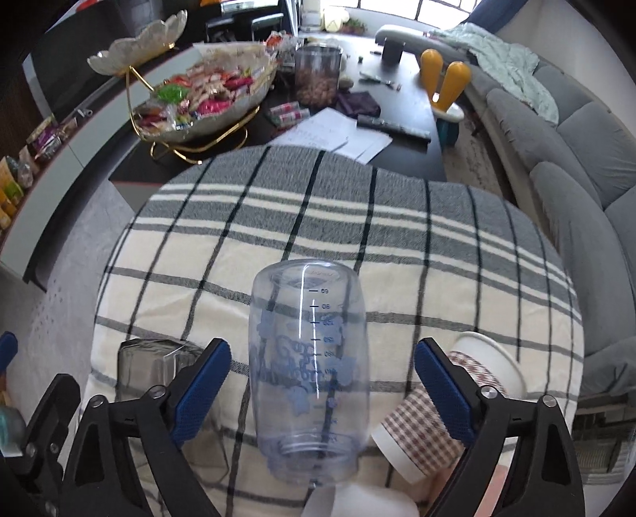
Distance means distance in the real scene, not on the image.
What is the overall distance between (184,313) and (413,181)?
10.12 inches

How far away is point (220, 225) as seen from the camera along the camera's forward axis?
0.21 meters

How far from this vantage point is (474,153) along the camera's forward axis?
1.06m

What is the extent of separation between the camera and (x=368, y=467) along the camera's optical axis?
134 mm

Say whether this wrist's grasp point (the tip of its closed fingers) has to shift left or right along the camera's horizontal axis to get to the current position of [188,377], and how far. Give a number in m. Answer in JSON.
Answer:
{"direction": "left", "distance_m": 0.052}

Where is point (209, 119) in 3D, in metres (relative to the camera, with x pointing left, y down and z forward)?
(0.164, -0.225, 0.279)

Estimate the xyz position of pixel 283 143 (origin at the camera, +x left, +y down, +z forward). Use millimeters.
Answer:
(65, -220, 370)

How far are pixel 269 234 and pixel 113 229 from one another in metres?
0.95

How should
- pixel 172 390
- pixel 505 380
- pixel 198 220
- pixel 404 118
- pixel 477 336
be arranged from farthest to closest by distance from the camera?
pixel 404 118 > pixel 198 220 > pixel 477 336 > pixel 505 380 > pixel 172 390

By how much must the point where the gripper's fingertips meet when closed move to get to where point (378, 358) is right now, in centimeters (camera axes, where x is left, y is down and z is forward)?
(-4.0, 2.5, 3.9)

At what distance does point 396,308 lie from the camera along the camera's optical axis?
18.4 cm

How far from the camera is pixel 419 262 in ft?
0.66

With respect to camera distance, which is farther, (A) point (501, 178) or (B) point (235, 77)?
(A) point (501, 178)

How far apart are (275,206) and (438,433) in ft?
0.71

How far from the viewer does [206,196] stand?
21.9cm

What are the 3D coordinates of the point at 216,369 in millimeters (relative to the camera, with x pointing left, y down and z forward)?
(47, 42, 95)

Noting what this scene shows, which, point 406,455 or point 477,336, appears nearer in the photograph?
point 406,455

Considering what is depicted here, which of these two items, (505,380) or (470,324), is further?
(470,324)

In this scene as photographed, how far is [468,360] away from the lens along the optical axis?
0.12m

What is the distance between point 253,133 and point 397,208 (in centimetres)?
32.9

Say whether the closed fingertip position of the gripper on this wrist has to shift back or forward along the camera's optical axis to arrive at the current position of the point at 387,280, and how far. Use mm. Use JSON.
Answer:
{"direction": "forward", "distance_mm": 63}

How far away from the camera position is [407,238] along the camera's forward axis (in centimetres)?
20.9

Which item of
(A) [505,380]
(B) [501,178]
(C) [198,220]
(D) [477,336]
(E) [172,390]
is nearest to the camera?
(E) [172,390]

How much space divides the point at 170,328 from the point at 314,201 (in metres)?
0.17

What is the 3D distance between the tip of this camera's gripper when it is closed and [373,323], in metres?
0.06

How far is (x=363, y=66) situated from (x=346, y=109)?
1.397 feet

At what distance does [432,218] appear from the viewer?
22.0cm
